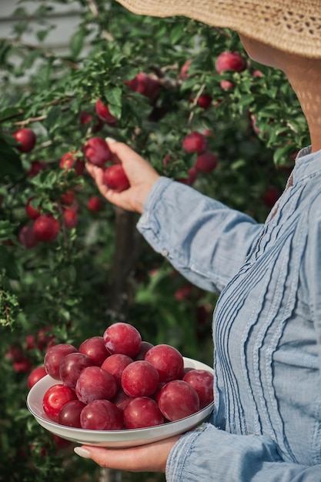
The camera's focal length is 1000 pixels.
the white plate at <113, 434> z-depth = 117 cm
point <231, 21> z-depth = 113 cm
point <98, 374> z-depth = 124 cm
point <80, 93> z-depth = 162 cm
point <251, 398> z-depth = 119 cm
